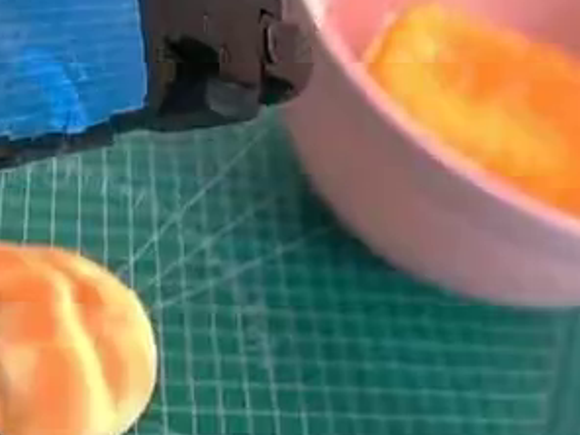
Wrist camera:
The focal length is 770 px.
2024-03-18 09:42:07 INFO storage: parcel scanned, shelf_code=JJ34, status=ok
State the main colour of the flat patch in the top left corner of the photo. The patch in the top left corner is blue.
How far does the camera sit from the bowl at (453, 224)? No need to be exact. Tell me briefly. Close to 23 cm.
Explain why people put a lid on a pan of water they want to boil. A lid traps heat and steam, so the water boils sooner.
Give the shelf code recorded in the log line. The shelf code is JJ34.
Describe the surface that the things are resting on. A green mat with pale grid lines
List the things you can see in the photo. There is a pink bowl holding something orange and yellow, an orange and cream bun-like object, and a black and blue part of the gripper.
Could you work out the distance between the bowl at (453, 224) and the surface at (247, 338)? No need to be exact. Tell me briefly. 8 cm or so.
